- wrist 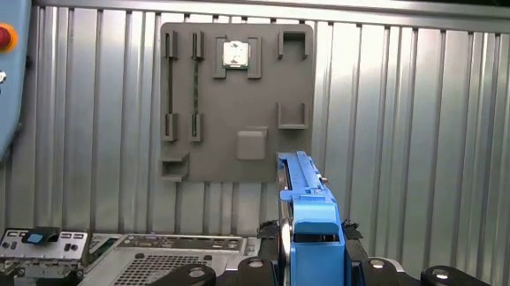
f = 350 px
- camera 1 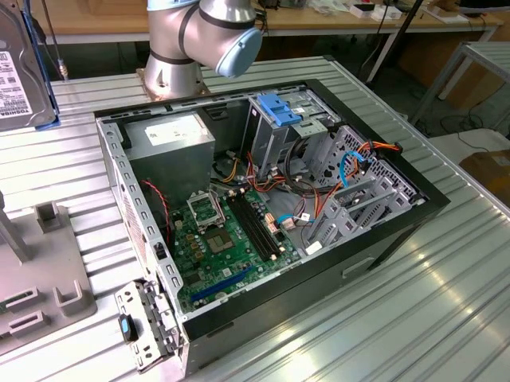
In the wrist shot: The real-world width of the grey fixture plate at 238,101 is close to 20.6cm.
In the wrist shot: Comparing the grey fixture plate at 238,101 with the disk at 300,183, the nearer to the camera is the disk.
